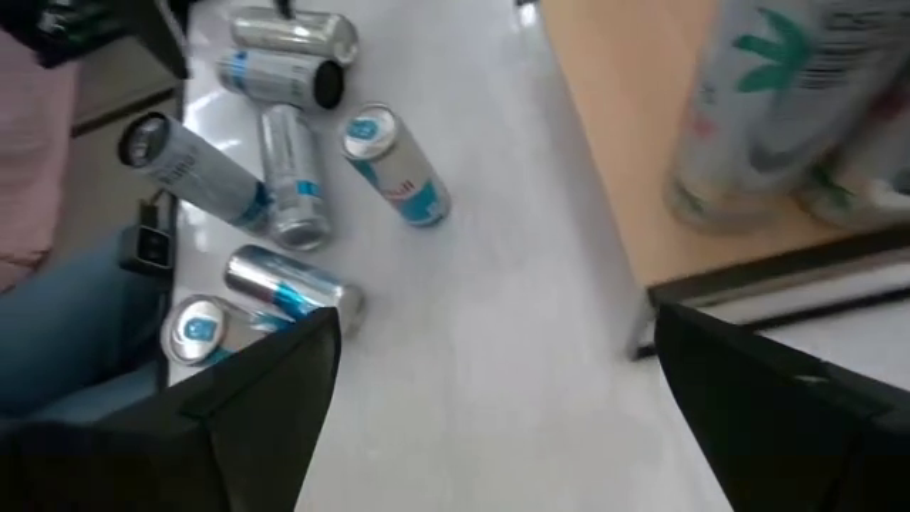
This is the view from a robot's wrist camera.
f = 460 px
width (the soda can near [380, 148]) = 4.6 cm
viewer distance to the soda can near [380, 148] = 34.1 cm
